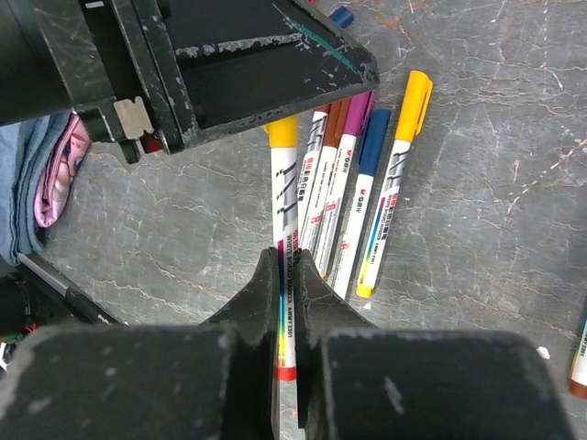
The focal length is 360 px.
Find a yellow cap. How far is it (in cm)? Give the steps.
Location: (418, 91)
Edges: (406, 140), (423, 73)
Apparent size = sqrt((423 - 406)^2 + (140 - 73)^2) = 69 px
Real size ≈ 4.0 cm
Depth = focal length * real size / apparent size = 360 * 4.0 / 69 = 20.9 cm
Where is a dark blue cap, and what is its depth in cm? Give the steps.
Location: (373, 137)
Edges: (365, 173), (381, 109)
Apparent size = sqrt((381 - 365)^2 + (173 - 109)^2) = 66 px
Real size ≈ 4.0 cm
Depth = focal length * real size / apparent size = 360 * 4.0 / 66 = 21.8 cm
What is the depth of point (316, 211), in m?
0.236
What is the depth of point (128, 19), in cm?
8.7
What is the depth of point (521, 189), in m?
0.200
